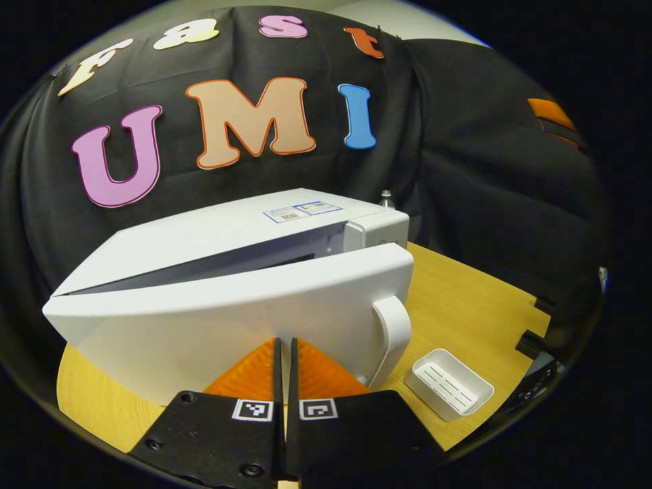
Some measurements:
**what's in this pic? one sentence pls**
A gripper is in front of a white, microwave-like appliance with its door ajar, on a table in front of a black curtain with colorful letters.

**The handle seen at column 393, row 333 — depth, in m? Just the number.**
0.136

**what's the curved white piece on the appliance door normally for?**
Pulling the door open or shut

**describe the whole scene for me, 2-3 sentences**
A fisheye view shows a white microwave-like appliance with its door partly open on a yellow wood-look table, with a small white tray to its right. A black gripper with orange fingers and square markers is at the bottom, in front of the door. Behind the table is a black curtain with colorful letters reading "Fast UMI".

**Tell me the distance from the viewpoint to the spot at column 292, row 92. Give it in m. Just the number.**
0.497

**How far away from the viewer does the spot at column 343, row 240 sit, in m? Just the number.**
0.236

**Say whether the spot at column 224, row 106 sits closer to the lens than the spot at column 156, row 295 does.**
No

